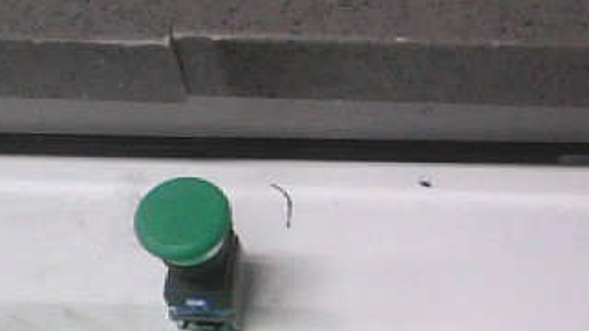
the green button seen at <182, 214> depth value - 35.3 centimetres
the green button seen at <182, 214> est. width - 3.6 centimetres
